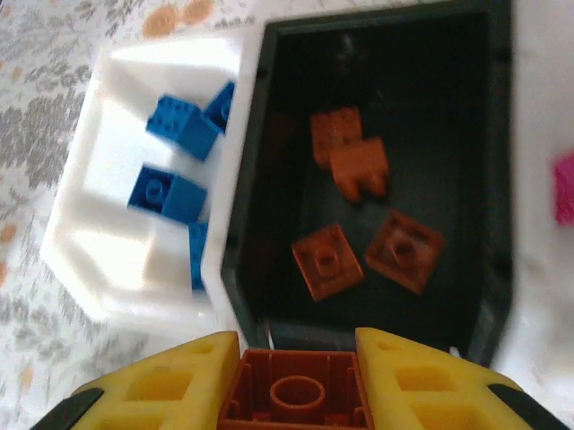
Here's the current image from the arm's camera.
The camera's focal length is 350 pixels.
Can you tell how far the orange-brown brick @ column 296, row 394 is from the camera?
I'd estimate 91 mm.
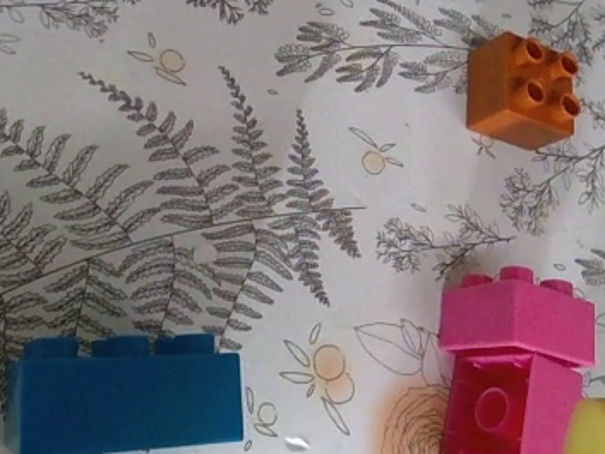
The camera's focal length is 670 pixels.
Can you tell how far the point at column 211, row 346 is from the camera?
I'd estimate 156 mm.
